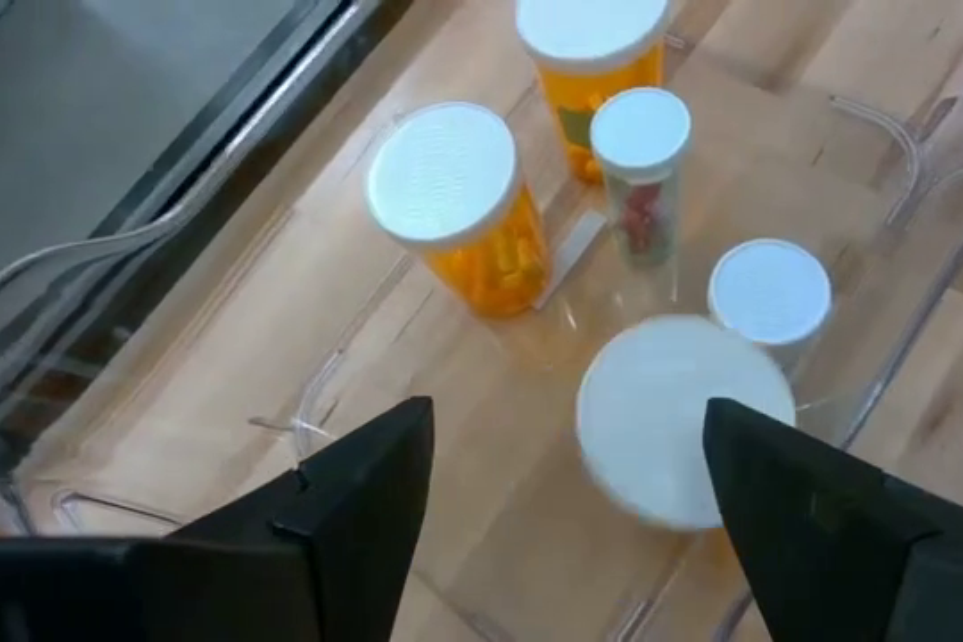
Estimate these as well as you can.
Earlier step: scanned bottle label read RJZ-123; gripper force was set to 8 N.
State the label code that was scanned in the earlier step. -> The scanned label code was RJZ-123.
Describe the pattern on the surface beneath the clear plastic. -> Wood grain in joined planks
How far from the camera would you say the blurred white-capped bottle at (683, 419) is? -> 13.1 centimeters.
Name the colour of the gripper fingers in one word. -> Black
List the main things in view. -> White-capped bottles, clear plastic tray, wooden surface, black gripper fingers
